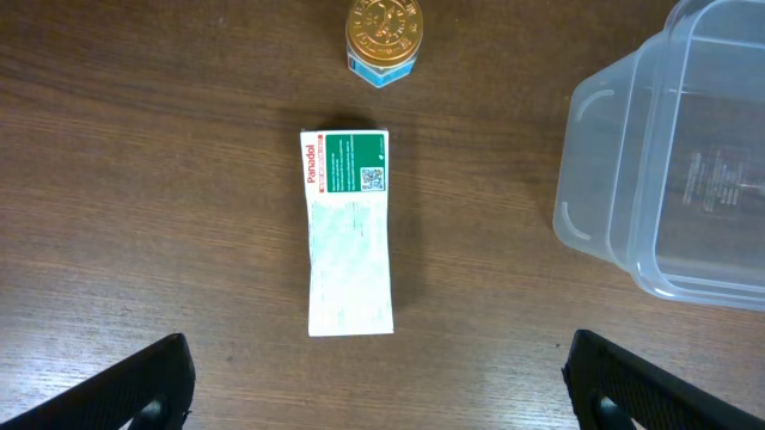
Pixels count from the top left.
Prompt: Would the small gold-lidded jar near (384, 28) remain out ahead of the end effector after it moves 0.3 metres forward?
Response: no

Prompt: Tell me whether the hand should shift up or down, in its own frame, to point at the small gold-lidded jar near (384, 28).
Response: up

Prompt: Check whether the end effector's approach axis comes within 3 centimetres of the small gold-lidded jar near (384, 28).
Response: no

